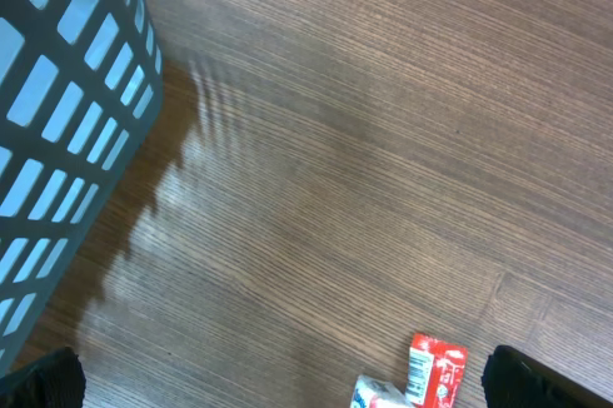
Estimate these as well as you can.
Operator: Depth reading at the grey plastic lattice basket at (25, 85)? Give it in m.
Robot: The grey plastic lattice basket sits 0.142 m from the camera.
Operator: how much do we translate the arm in the plane normal to the approach direction to target the grey plastic lattice basket
Give it in m.
Robot: Lining the jaws up with the grey plastic lattice basket requires a translation of 0.091 m left and 0.054 m up.
Operator: I'm aiming for the red packet at (437, 356): left or right from here?
Robot: For alignment with the red packet at (437, 356), the direction of travel is right.
Operator: How far ahead along the tool axis is the red packet at (437, 356) from the TCP? Give it in m.
Robot: For the fingertips to be even with the red packet at (437, 356), the arm must advance 0.138 m.
